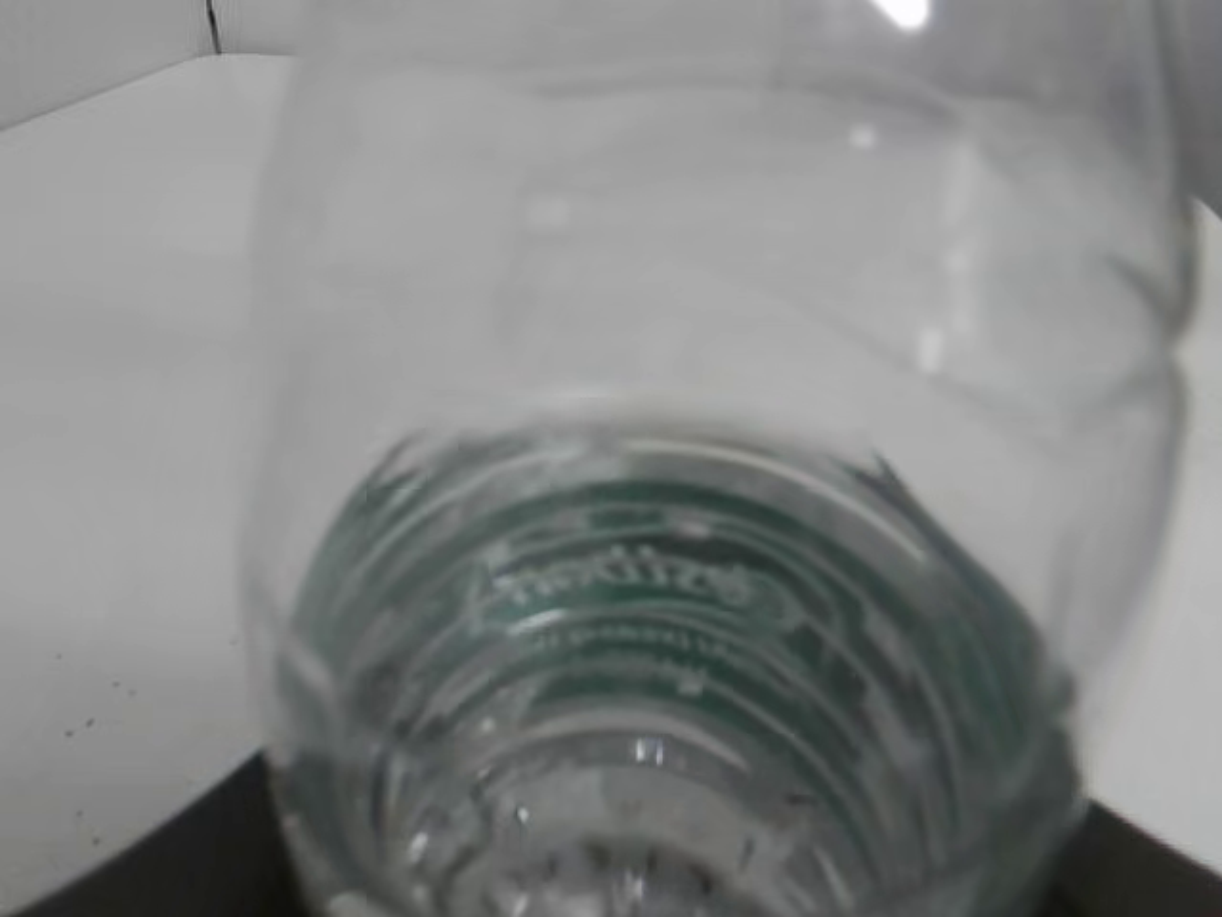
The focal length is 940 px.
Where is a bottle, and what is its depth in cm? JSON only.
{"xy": [707, 381], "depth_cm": 29.0}
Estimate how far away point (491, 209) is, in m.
0.385
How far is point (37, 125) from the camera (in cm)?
48.5
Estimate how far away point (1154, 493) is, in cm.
25.0
